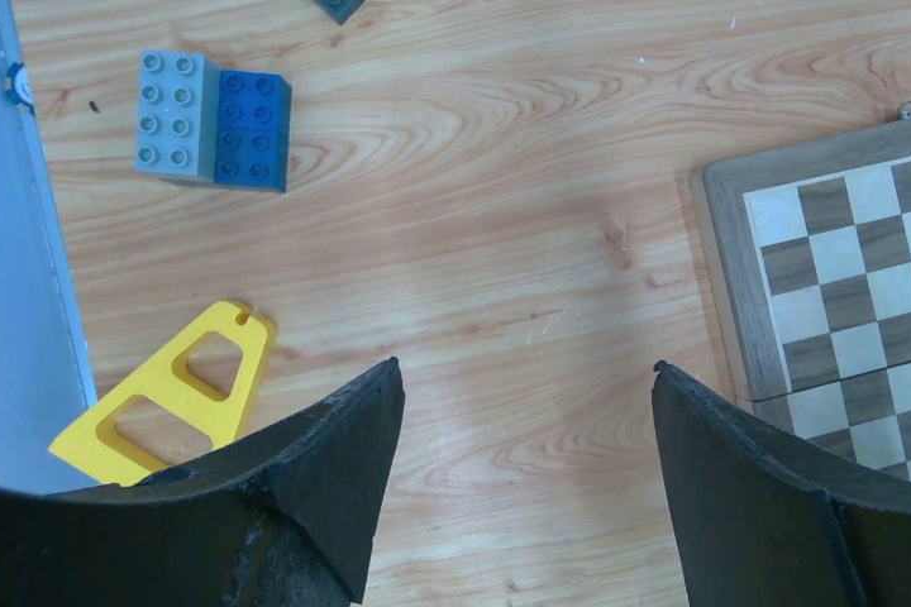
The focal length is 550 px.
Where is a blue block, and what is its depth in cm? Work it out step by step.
Location: (252, 151)
Endpoints: (249, 188), (254, 130)
Size in the image = sqrt((254 - 249)^2 + (188 - 130)^2) = 58 px
Real size ≈ 3.2 cm
Distance = focal length * real size / size in the image = 550 * 3.2 / 58 = 30.3 cm
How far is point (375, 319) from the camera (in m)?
0.331
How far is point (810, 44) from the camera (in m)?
0.349
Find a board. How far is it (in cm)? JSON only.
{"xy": [882, 228], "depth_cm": 32.8}
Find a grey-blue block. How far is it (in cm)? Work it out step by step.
Location: (177, 75)
Endpoints: (174, 181), (181, 52)
Size in the image = sqrt((181 - 174)^2 + (181 - 52)^2) = 129 px
Real size ≈ 6.6 cm
Distance = focal length * real size / size in the image = 550 * 6.6 / 129 = 28.1 cm
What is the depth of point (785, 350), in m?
0.323
